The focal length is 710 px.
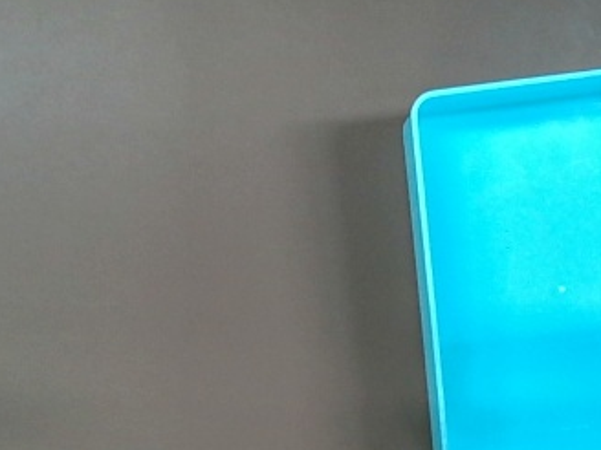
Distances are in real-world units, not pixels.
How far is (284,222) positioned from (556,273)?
0.218 m

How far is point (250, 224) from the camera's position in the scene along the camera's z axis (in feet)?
1.823

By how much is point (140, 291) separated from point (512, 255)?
29.5cm

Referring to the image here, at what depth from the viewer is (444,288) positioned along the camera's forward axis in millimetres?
560

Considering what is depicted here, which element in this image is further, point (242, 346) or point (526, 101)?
point (242, 346)

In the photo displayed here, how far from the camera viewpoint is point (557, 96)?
51.4cm

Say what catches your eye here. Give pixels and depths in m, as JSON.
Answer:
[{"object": "bin", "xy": [431, 302], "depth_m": 0.489}]

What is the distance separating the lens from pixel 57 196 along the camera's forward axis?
55.2 cm

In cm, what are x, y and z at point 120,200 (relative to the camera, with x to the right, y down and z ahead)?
(-14.0, -1.8, 55.3)

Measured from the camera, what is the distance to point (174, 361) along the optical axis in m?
0.565

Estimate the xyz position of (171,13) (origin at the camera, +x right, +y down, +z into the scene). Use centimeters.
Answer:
(-9.7, -15.7, 54.2)

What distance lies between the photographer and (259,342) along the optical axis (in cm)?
56.4

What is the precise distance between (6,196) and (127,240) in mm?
100

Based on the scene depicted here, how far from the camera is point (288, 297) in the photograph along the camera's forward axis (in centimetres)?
56.1

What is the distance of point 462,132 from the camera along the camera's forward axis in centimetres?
55.0

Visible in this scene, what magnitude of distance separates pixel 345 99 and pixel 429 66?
68 mm

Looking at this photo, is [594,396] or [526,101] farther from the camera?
[594,396]
